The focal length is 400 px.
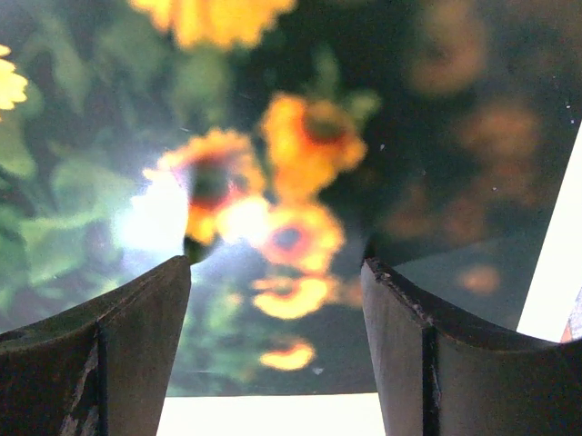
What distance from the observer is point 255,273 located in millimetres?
156

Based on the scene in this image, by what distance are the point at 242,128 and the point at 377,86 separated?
0.139 feet

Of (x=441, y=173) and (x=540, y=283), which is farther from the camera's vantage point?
(x=540, y=283)

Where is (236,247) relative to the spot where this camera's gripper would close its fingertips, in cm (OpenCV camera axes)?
(-1.4, -0.7, 0.0)

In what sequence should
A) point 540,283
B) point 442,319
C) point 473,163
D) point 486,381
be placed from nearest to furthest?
point 486,381 < point 442,319 < point 473,163 < point 540,283

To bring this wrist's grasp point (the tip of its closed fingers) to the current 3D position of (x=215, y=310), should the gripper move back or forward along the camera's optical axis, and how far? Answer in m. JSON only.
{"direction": "forward", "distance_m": 0.020}

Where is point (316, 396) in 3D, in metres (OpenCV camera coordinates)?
(0.013, 0.091, 0.202)

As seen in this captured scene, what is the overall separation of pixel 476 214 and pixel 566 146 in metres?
0.033

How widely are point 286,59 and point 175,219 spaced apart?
0.069 meters

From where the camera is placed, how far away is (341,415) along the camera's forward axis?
0.694ft

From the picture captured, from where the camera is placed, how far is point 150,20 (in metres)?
0.106

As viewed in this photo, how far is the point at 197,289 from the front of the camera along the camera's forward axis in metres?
0.163

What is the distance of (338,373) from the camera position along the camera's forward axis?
0.625 ft

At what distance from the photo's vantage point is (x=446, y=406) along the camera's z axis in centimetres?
6.9

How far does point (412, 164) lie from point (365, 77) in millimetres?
33

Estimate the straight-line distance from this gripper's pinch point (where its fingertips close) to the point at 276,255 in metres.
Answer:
0.004

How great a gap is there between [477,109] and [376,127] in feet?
0.098

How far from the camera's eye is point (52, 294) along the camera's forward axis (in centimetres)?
16.8

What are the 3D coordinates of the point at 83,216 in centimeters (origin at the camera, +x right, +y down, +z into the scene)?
(-7.7, -0.1, 14.5)

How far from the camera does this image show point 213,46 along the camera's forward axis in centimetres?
10.9

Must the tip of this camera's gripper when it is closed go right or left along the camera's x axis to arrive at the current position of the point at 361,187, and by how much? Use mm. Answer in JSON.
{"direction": "right", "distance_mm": 30}

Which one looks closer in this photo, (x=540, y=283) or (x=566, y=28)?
(x=566, y=28)

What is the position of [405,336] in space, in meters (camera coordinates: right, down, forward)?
(0.027, 0.028, 0.092)

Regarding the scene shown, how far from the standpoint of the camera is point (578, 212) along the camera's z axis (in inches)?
5.25

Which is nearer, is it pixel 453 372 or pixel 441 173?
pixel 453 372

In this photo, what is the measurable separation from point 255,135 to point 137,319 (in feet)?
0.208

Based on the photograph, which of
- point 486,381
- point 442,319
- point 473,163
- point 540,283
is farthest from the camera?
point 540,283
